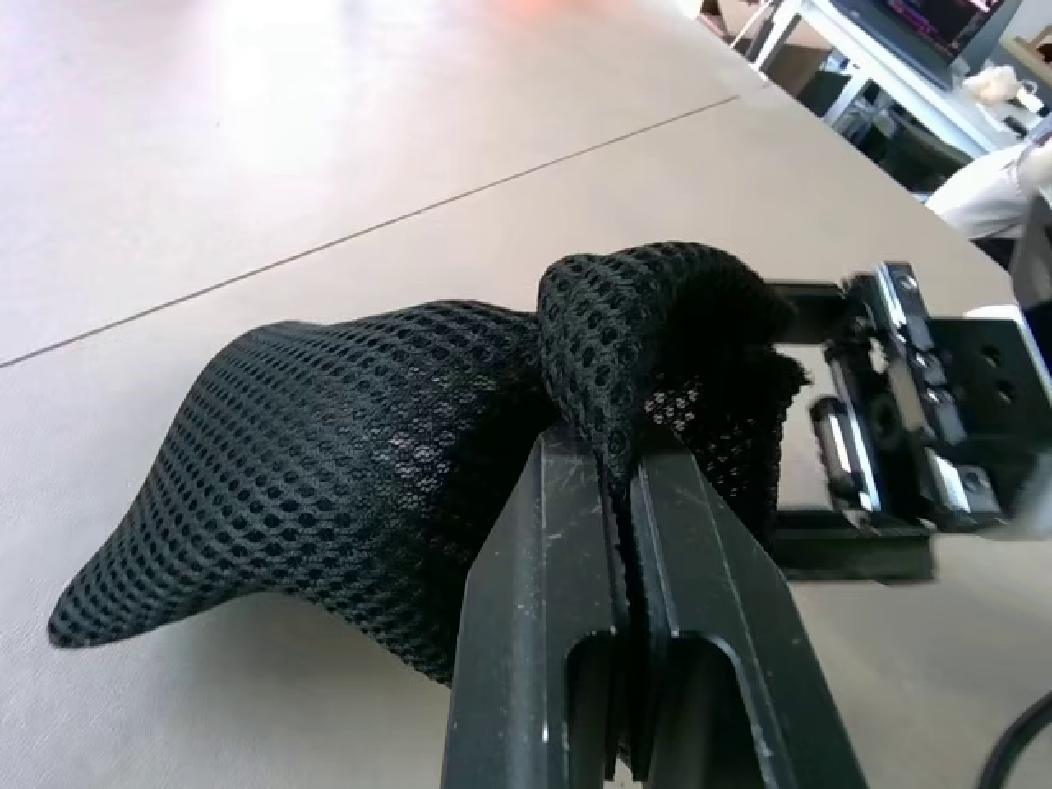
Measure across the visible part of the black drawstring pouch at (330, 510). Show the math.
True size ~ 13.9 cm
Endpoints: (83, 568), (788, 405)
Apparent size = sqrt((788 - 83)**2 + (568 - 405)**2) = 724 px
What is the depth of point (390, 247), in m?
0.239
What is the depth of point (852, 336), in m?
0.161
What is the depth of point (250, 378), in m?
0.110
